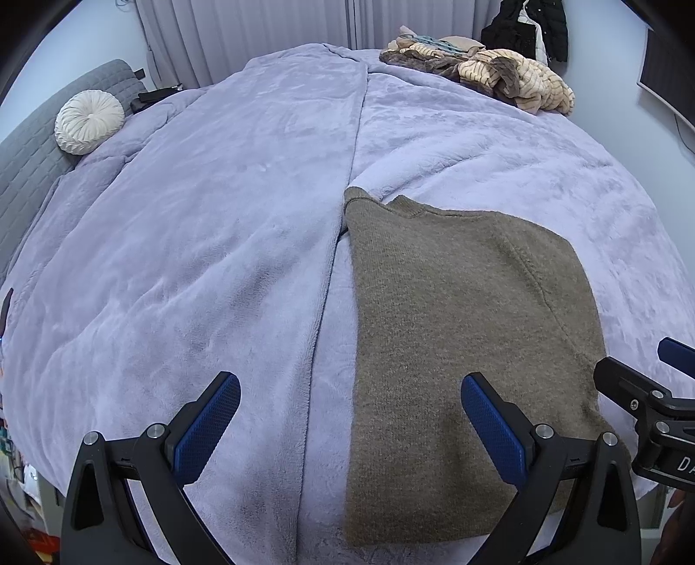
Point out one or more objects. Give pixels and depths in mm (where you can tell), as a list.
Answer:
- brown knitted sweater (460, 330): 163 mm
- round white cushion (89, 122)

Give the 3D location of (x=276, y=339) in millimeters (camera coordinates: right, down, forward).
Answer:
(-61, 35, 212)

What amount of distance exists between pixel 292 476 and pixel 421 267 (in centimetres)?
17.1

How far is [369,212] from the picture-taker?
23.3 centimetres

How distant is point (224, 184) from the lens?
0.323m

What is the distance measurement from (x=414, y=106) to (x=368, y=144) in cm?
21.4

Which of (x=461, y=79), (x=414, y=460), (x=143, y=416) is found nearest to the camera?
(x=414, y=460)

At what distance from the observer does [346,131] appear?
389mm

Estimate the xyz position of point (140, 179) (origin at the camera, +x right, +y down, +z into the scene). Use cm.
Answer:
(-39.9, -22.1, 35.5)

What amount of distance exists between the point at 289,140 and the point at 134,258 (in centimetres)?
30.0

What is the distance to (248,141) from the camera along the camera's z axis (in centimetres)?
37.8

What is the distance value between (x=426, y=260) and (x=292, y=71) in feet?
3.065

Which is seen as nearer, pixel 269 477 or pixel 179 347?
pixel 269 477

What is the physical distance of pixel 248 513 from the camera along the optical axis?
0.126 metres

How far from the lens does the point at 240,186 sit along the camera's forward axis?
323 mm

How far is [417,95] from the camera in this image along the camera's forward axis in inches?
18.34

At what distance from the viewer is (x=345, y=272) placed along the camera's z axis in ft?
0.815

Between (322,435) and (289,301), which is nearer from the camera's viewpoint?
(322,435)
